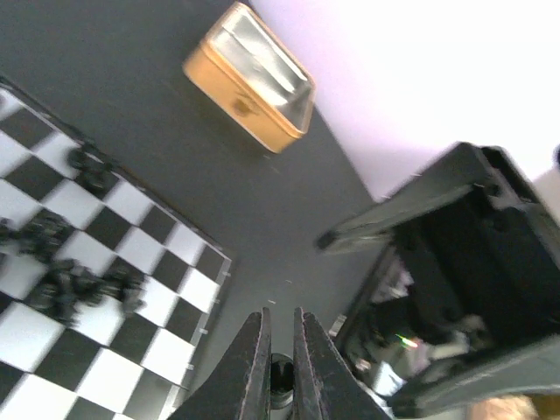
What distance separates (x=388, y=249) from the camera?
2.168 feet

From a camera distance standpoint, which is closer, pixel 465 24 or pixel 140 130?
pixel 140 130

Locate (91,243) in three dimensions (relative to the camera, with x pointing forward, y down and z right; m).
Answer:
(0.263, 0.024, -0.147)

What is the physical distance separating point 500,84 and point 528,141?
113 millimetres

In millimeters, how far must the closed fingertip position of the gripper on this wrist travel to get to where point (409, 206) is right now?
70

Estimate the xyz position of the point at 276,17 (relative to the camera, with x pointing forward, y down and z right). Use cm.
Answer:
(75.1, -42.9, -1.0)

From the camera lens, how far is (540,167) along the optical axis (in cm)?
61.2

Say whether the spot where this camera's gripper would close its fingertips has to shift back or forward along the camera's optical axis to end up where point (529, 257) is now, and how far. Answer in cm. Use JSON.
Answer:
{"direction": "forward", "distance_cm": 4.1}

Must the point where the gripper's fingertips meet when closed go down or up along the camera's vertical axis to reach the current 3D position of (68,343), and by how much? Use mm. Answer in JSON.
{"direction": "down", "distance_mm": 54}

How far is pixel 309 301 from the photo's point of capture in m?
0.442

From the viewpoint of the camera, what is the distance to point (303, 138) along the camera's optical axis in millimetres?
619

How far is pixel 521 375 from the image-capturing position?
0.110m

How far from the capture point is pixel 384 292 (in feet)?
1.906

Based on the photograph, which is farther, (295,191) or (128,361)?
(295,191)

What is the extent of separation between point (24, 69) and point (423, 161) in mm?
659

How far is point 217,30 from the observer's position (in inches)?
18.72

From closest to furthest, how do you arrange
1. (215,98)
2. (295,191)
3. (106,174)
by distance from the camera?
(106,174), (215,98), (295,191)

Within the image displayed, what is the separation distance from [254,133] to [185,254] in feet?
0.811

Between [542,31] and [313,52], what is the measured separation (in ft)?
1.319

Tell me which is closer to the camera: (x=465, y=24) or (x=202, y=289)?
(x=202, y=289)

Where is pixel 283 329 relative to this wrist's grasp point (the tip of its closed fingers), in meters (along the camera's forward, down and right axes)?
(0.294, 0.100, 0.002)

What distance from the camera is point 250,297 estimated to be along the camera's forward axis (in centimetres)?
37.4

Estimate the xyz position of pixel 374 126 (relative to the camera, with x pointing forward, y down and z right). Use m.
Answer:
(0.726, -0.183, 0.198)

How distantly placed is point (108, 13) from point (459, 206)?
1.456 feet

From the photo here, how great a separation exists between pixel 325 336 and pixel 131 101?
37.2 centimetres

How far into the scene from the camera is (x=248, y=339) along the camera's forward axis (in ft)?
0.245

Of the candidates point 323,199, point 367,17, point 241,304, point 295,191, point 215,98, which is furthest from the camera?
point 367,17
